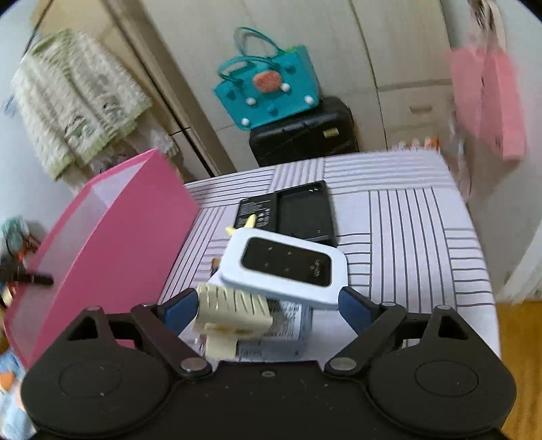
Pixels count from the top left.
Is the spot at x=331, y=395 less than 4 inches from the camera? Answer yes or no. yes
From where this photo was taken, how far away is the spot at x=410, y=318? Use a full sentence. In this image, the depth of the spot at x=410, y=318 is roughly 3.1 inches.
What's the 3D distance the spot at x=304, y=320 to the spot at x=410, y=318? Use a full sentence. Measured point to point, the spot at x=304, y=320 and the spot at x=410, y=318 are 4.2 inches apart.
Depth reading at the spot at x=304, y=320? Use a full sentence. The depth of the spot at x=304, y=320 is 7.0 inches.
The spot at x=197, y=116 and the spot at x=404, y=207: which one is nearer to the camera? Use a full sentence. Depth-wise, of the spot at x=197, y=116 and the spot at x=404, y=207, the nearer is the spot at x=404, y=207.
